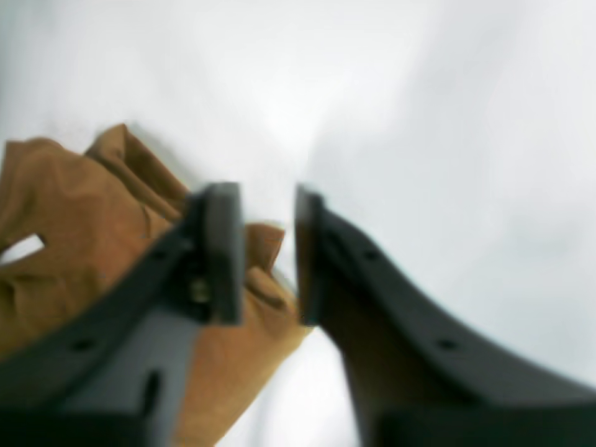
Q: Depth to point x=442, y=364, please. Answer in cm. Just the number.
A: 5.4
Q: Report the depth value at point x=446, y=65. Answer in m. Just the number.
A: 0.264
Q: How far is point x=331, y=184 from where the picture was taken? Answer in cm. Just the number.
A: 25.9
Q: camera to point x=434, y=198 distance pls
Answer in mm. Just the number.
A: 246
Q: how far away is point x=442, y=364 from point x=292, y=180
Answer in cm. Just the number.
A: 22.2
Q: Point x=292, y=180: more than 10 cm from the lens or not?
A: Yes.
